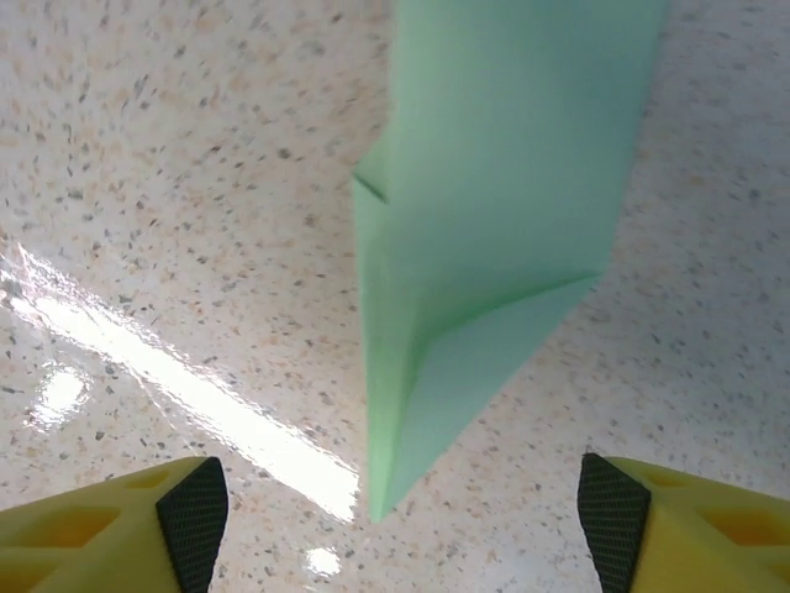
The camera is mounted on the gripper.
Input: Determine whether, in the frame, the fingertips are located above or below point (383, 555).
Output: above
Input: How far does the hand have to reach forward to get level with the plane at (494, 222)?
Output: 10.2 cm
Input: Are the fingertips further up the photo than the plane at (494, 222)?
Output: no
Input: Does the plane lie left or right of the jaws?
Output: right
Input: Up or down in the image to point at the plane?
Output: up
